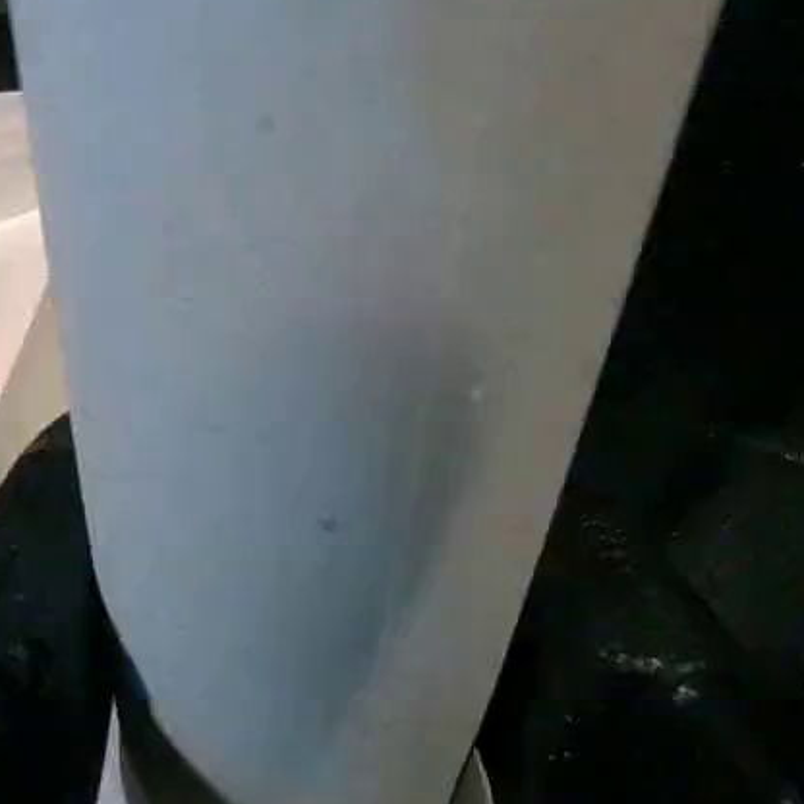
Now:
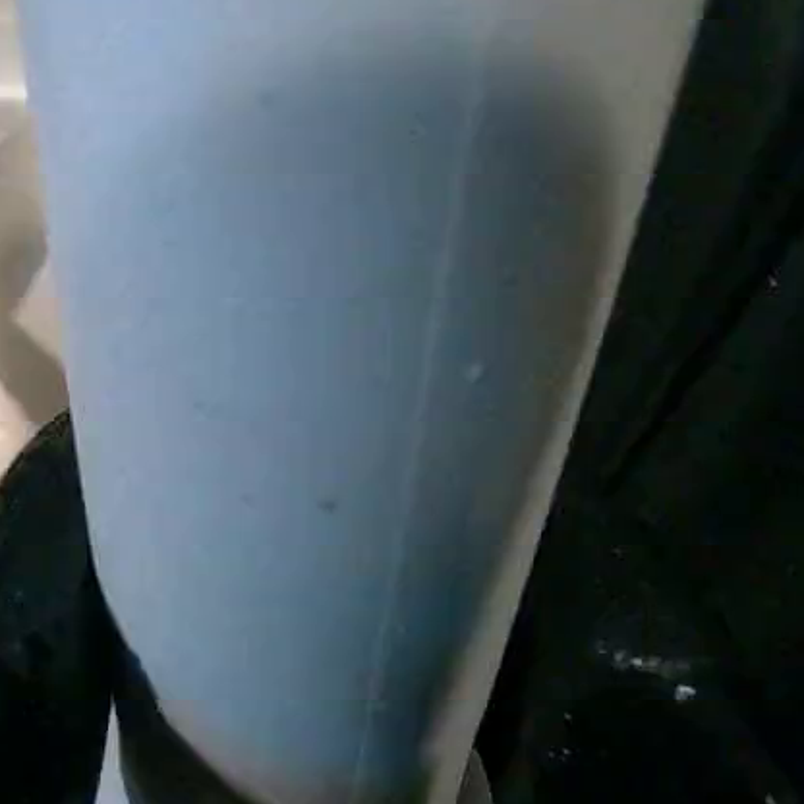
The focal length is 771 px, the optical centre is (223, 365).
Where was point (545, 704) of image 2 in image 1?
on the gripper
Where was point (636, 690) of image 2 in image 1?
on the gripper
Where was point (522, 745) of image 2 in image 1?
on the gripper
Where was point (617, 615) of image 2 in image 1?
on the gripper
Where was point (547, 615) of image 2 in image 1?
on the gripper
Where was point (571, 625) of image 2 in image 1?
on the gripper
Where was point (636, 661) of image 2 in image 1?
on the gripper
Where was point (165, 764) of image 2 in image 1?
on the gripper
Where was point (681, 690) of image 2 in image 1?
on the gripper
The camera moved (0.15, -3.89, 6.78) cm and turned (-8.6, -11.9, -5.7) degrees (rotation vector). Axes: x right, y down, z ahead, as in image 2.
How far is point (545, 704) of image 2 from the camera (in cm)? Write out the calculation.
In image 1: it moves with the camera, so can't triangulate
Depth by eye ~ 6.8 cm
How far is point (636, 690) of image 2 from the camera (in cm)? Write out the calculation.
In image 1: it moves with the camera, so can't triangulate
Depth by eye ~ 6.2 cm
